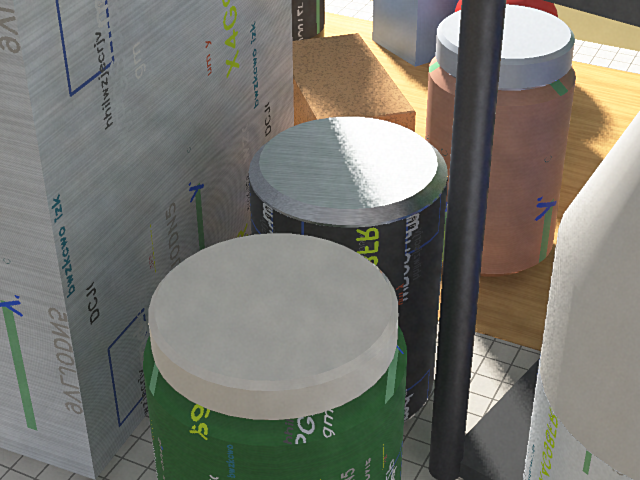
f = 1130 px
- depth to the jar located at (x=276, y=364): 32.1 centimetres.
- distance from camera to the surface at (x=318, y=246): 36.8 centimetres.
- closer to camera (the surface at (x=222, y=247) vs the surface at (x=415, y=141)): The surface at (x=222, y=247).
